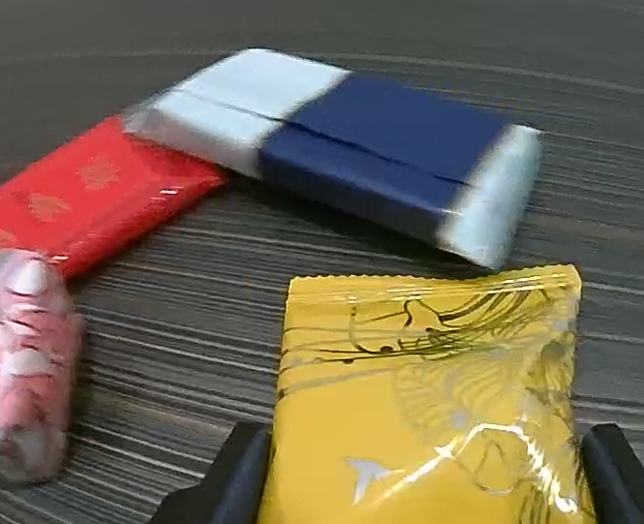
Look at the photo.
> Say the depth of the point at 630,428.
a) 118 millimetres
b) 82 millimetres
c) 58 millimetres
a
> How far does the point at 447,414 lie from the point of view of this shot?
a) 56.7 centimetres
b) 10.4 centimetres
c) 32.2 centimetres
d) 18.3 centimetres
b
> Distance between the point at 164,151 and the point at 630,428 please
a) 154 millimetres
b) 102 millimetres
a
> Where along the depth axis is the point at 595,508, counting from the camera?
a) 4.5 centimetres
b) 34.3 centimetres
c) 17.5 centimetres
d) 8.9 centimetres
d
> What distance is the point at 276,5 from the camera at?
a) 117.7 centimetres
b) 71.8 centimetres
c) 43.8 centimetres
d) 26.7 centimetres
d
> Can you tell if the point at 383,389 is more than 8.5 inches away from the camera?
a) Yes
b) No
b
